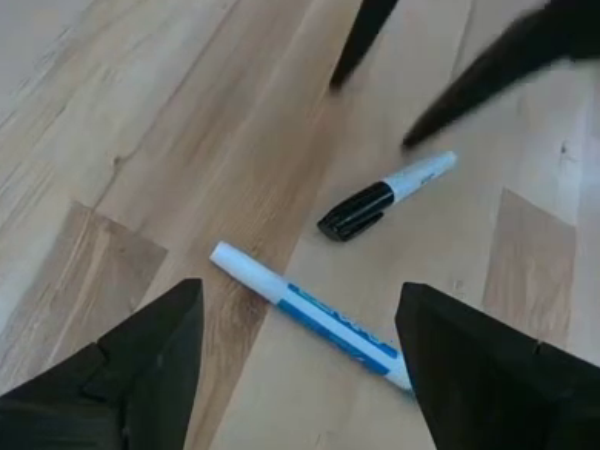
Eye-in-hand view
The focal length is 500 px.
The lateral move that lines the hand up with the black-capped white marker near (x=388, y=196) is 1.8 in to the right.
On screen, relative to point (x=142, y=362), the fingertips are higher.
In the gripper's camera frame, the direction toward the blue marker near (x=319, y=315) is down.
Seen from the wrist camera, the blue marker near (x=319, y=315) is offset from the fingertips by 0.5 in to the right.
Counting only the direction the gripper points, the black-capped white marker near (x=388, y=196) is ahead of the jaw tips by 4.3 in.
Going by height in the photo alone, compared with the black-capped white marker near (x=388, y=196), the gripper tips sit lower.
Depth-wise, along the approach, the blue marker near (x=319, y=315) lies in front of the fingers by 2.6 in.
